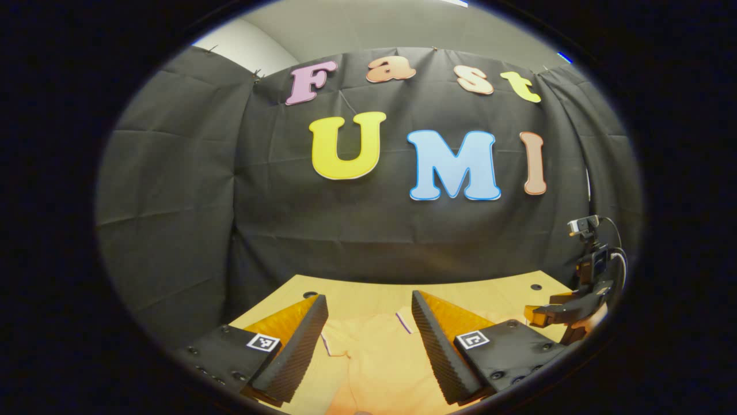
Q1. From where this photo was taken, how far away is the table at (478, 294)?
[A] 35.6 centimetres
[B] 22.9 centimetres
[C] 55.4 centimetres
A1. C

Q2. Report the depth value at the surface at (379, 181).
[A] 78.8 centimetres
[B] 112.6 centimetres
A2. A

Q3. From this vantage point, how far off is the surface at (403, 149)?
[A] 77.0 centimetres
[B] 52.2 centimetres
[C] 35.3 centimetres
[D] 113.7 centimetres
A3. A

